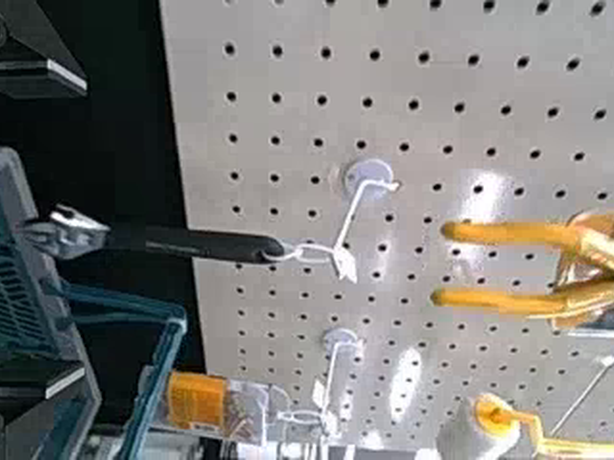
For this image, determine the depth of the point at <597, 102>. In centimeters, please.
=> Roughly 26.7 centimeters from the viewpoint.
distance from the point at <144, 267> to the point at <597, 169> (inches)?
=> Around 14.8 inches.
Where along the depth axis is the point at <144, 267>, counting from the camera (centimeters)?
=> The camera is 39.5 centimeters from the point at <144, 267>.
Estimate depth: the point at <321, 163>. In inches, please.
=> I'd say 11.6 inches.
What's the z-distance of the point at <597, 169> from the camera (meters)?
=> It's about 0.294 meters away.
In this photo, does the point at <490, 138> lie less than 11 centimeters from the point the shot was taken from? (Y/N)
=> N
